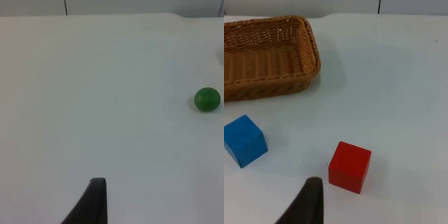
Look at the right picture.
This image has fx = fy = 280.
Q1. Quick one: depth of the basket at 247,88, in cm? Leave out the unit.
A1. 47.6

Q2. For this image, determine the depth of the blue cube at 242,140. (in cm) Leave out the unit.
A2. 41.1

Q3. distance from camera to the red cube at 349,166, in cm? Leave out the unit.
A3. 37.8

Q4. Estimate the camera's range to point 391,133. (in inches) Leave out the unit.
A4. 18.9

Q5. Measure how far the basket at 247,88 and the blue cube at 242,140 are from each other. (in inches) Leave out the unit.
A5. 4.1

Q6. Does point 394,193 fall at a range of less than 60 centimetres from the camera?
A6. Yep

